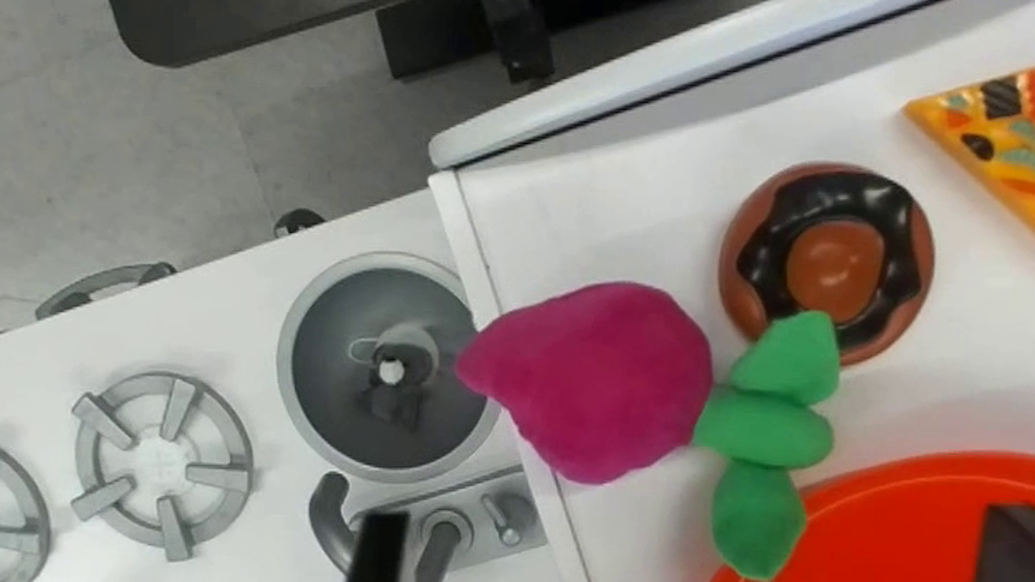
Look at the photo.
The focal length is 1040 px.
[request] Width of the roundish magenta-purple cloth-looking toy at column 590, row 362 please. Answer in centimeters. Leave out the unit.
[reply] 5.8
[request] please estimate depth for the roundish magenta-purple cloth-looking toy at column 590, row 362
Answer in centimeters. Leave out the unit.
[reply] 28.9
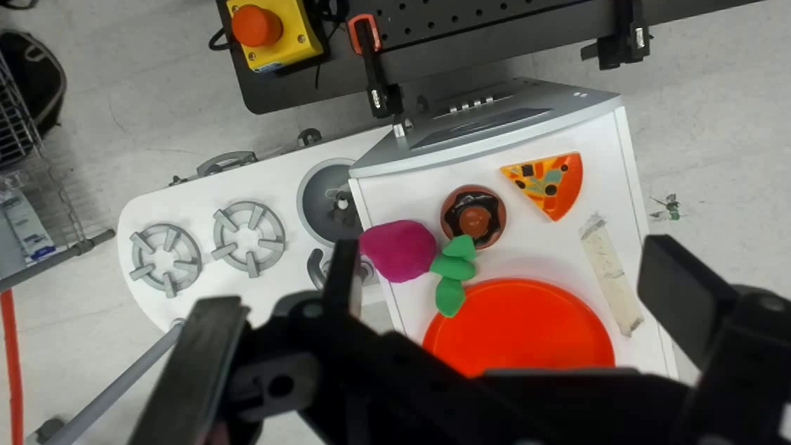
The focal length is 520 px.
[request] please estimate depth for the roundish magenta-purple cloth-looking toy at column 399, row 245
Answer in centimeters. Leave out the unit.
[reply] 45.6
